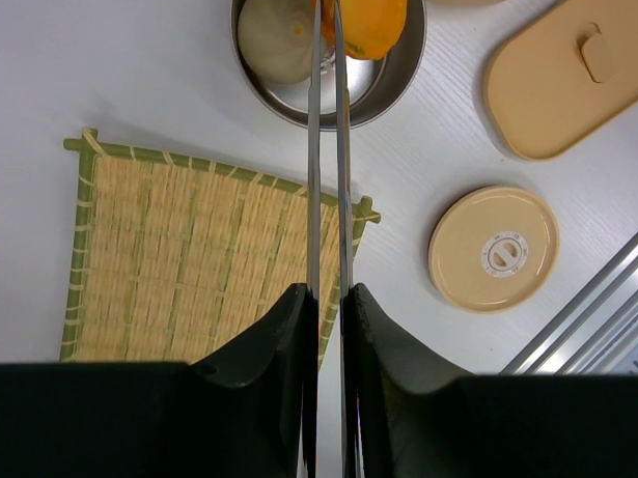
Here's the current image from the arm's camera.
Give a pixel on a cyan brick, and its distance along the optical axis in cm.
The camera can't see the cyan brick from here.
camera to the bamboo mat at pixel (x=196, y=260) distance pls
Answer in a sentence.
The depth is 32.4 centimeters.
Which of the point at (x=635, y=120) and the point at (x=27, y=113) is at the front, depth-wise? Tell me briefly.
The point at (x=27, y=113), I think.
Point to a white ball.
(x=276, y=43)
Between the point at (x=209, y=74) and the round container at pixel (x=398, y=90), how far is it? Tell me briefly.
Straight line: 13.5 centimeters.
